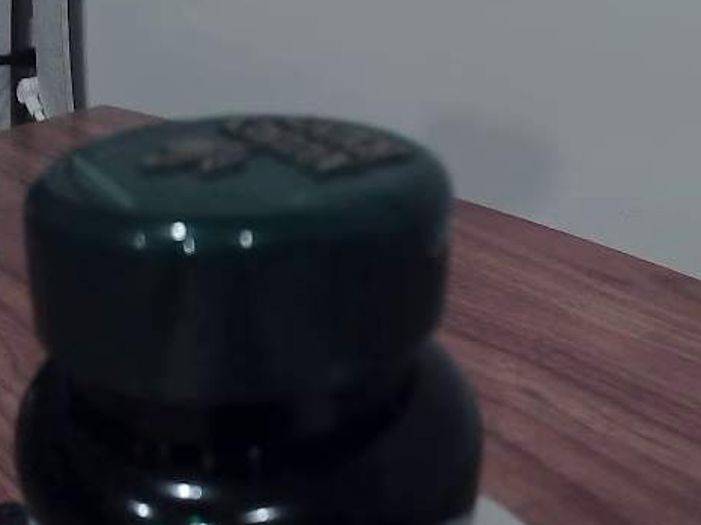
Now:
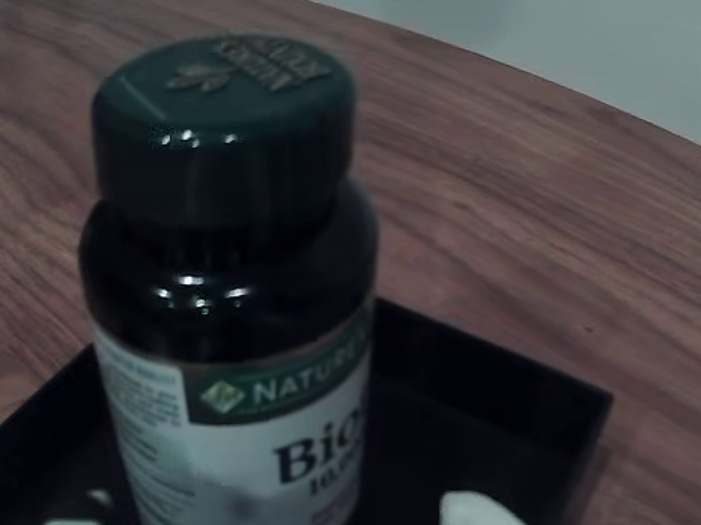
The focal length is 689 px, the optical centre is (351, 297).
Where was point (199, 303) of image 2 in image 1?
moved
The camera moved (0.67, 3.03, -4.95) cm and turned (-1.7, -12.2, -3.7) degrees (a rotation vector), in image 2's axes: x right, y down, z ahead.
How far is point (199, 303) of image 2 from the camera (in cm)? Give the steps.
In image 1: it moved, so can't triangulate
Estimated depth ≈ 12.1 cm
